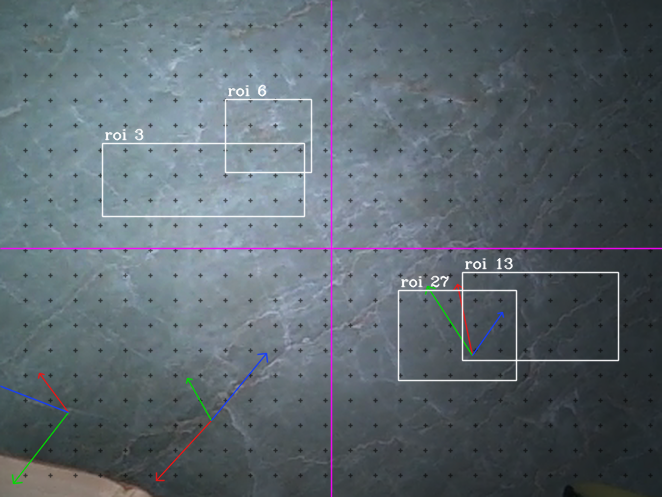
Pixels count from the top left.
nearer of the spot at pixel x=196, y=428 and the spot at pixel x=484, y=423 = the spot at pixel x=196, y=428
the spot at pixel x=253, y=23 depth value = 24 cm
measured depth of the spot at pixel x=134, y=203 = 22 cm
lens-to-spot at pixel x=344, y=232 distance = 25 cm
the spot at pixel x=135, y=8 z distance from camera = 23 cm
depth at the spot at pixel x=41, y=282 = 21 cm
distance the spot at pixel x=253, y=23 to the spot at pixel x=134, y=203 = 9 cm
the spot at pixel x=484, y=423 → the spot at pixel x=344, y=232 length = 11 cm
